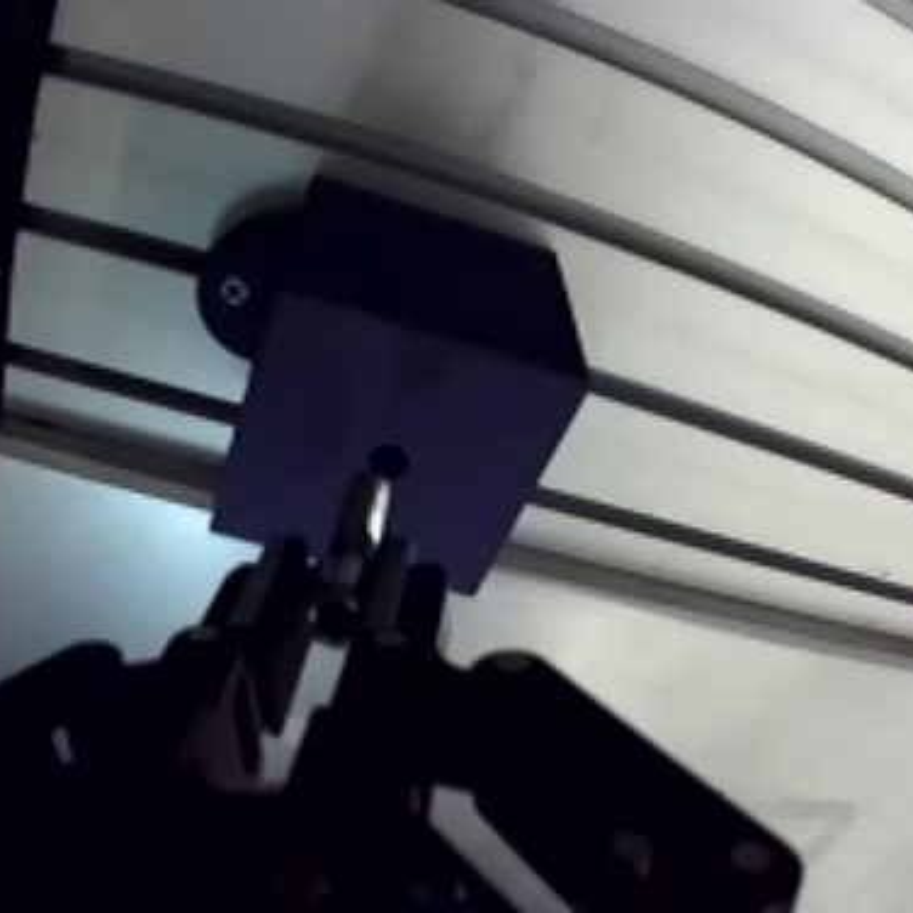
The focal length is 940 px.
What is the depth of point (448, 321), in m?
0.209
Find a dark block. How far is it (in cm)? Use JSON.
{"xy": [418, 360], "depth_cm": 20.7}
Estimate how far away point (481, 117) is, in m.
0.239
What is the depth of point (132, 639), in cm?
33.9
